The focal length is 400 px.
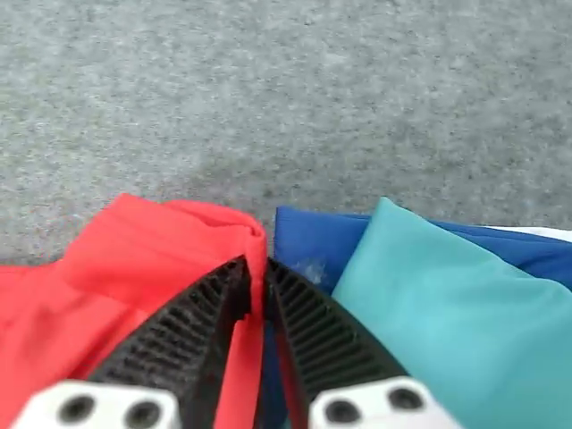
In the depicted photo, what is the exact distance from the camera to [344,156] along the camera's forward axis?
0.225 metres

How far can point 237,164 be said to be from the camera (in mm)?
232

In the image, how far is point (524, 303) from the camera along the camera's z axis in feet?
0.526

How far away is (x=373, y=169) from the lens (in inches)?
8.80

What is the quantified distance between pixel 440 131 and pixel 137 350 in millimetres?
189

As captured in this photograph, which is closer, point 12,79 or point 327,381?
point 327,381

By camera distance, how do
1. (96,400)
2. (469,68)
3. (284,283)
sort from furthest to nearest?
1. (469,68)
2. (284,283)
3. (96,400)

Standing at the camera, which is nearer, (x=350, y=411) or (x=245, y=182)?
(x=350, y=411)

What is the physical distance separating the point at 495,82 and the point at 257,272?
17.3cm

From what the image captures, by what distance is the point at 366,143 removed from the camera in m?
0.224

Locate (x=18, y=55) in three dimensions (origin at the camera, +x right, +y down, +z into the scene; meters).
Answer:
(-0.160, -0.094, 0.247)

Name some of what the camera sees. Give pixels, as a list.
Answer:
- blue shirt [314,241]

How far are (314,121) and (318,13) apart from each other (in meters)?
0.061

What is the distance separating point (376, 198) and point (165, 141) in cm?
12.5

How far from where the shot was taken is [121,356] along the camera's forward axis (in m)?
0.089

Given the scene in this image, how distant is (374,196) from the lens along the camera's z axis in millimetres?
224

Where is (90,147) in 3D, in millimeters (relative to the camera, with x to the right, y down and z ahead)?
(-113, -37, 241)

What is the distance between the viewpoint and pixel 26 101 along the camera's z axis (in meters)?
0.246
